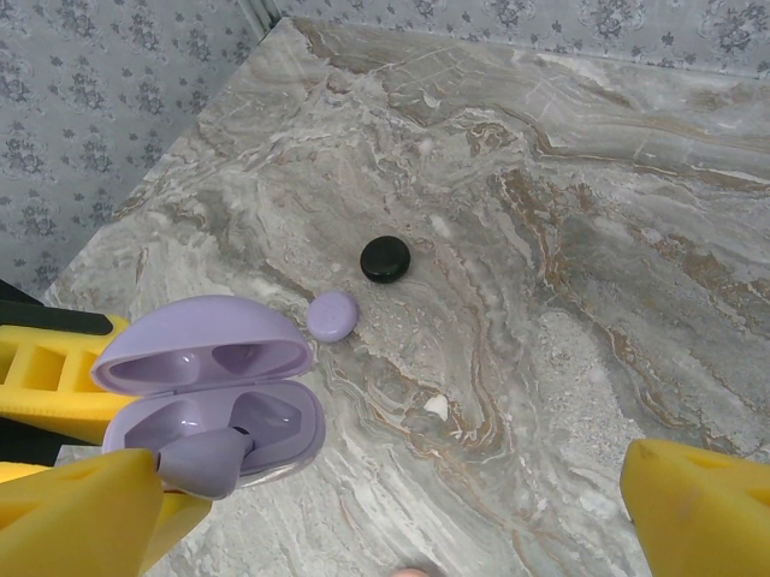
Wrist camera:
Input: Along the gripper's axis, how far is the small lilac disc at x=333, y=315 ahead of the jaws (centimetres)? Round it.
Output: 32
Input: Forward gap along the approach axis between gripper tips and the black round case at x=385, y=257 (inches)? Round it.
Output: 14
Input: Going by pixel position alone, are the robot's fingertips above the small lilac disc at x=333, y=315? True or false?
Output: false
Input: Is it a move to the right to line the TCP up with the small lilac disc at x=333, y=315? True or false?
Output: false
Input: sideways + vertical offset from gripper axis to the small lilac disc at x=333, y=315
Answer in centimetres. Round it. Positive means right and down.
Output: [-5, 14]
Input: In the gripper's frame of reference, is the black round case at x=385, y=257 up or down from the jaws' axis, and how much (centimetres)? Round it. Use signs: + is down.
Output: 9
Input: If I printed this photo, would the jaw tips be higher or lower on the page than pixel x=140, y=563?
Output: higher
